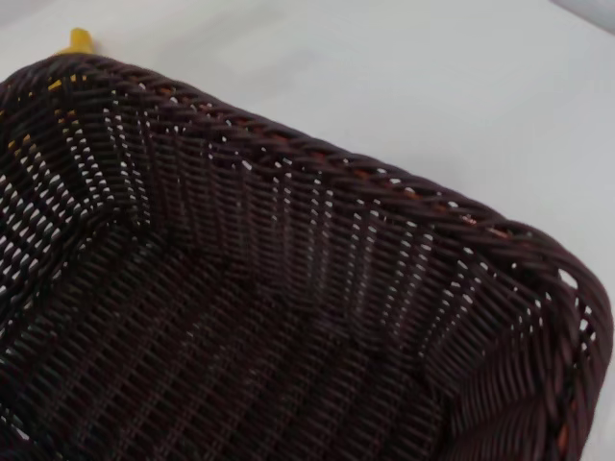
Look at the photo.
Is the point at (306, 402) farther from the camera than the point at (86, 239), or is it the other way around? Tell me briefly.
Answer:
The point at (86, 239) is further.
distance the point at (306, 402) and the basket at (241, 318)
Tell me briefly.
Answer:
Somewhere around 6.0 centimetres.
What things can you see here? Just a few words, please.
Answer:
dark woven basket, yellow object, white surface
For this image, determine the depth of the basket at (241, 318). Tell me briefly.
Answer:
Depth: 32.5 centimetres.
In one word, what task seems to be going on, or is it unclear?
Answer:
unclear
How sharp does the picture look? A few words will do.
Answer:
slightly soft and grainy
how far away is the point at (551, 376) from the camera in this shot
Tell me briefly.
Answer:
20.2 centimetres, roughly.
